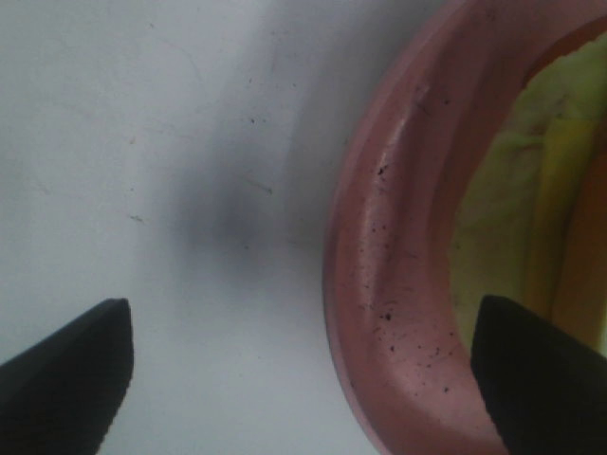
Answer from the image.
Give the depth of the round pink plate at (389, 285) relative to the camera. 6.6 inches
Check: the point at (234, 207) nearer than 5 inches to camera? nope
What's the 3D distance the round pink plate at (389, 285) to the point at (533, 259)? 1.9 inches
